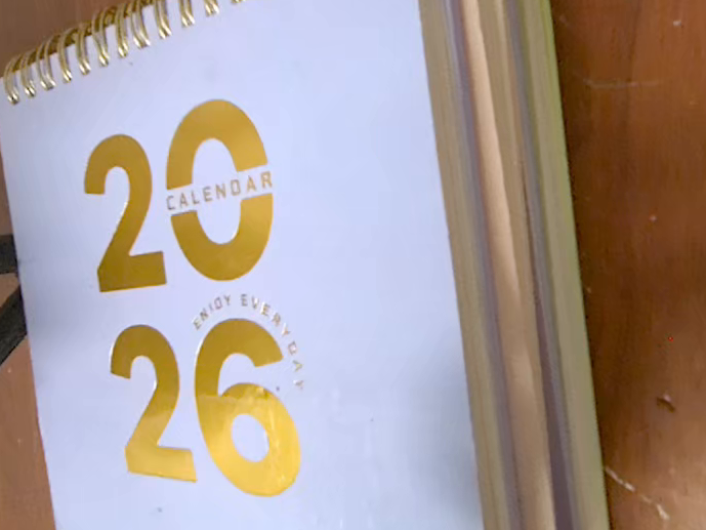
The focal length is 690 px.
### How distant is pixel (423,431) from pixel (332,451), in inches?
roughly 1 in

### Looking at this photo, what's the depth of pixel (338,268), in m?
roughly 0.13 m

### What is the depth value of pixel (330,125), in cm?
roughly 12 cm

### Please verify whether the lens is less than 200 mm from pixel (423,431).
yes

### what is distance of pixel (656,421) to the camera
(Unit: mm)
roughly 140 mm

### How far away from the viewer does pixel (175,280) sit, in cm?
roughly 16 cm

